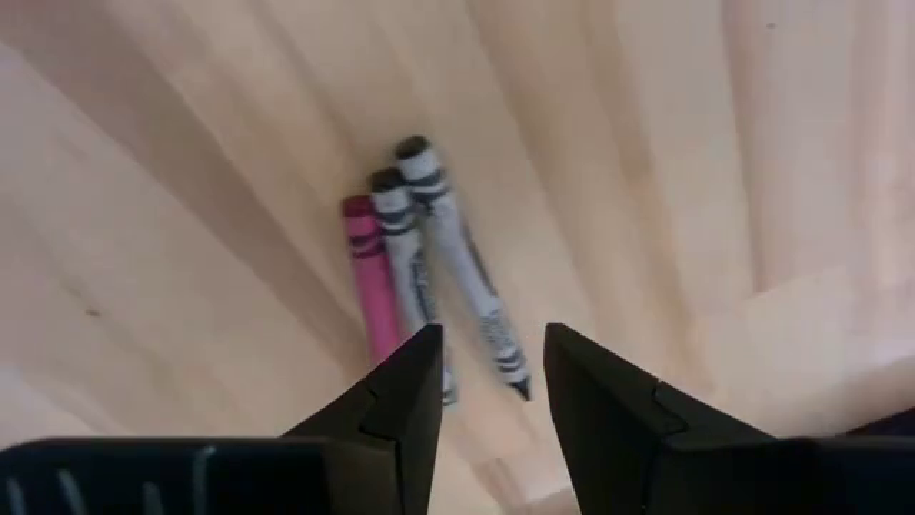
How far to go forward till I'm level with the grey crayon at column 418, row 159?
Approx. 1.6 centimetres.
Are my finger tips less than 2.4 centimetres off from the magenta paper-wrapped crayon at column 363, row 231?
Nope.
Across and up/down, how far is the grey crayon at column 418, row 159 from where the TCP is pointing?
1.9 centimetres left, 4.0 centimetres up.
